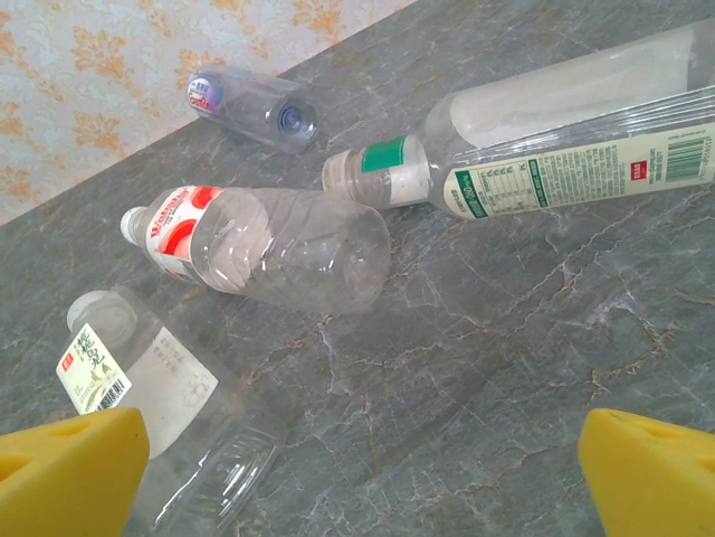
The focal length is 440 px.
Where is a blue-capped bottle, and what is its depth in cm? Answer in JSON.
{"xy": [251, 106], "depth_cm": 35.2}
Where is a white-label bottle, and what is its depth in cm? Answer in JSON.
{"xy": [158, 380], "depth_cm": 29.4}
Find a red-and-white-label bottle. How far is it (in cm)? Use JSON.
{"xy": [268, 241], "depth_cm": 23.8}
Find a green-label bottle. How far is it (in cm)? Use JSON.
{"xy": [559, 134], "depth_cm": 19.5}
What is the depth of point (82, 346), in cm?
26.9
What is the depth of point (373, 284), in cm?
24.5
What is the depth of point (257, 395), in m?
0.257
